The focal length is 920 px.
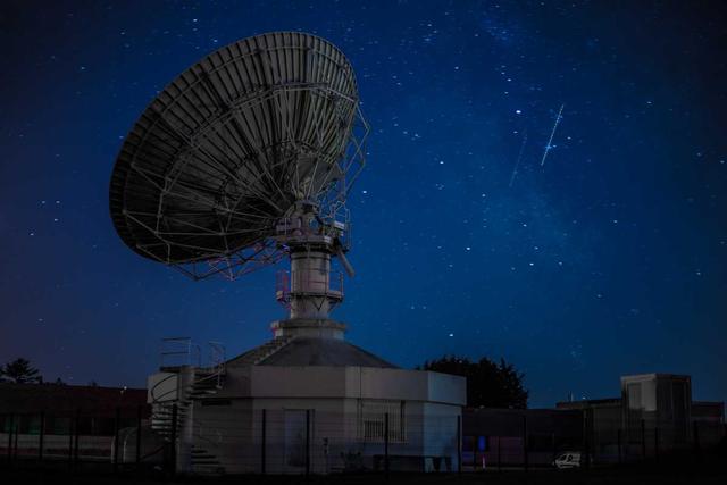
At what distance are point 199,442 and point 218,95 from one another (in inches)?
495

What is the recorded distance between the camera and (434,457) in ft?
115

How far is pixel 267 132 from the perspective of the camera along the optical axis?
35.6 meters

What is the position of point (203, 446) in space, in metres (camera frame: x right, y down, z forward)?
(-5.81, 7.44, 33.34)

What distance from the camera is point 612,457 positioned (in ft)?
141

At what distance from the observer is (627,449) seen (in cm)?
4300

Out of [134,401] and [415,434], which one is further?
[134,401]

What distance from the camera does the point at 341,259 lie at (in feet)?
127

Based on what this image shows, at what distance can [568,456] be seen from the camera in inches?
1869

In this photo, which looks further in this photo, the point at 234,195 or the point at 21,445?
the point at 21,445

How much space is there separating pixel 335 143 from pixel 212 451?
1357cm

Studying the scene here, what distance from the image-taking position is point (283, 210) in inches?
1480

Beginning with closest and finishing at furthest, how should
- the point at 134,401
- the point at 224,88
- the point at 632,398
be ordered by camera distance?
1. the point at 224,88
2. the point at 632,398
3. the point at 134,401

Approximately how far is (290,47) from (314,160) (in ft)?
17.4

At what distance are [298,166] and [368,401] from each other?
32.2ft

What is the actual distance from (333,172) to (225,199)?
5.12m

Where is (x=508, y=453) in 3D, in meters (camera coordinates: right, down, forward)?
(8.53, 12.44, 53.97)

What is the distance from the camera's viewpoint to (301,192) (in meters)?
37.6

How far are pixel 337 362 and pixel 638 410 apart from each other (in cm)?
1767

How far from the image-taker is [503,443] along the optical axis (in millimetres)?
54188

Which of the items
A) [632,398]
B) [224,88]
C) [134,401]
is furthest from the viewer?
[134,401]

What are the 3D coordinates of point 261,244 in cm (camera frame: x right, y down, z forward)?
(-433, 10, 3906)

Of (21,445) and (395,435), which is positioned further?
(21,445)
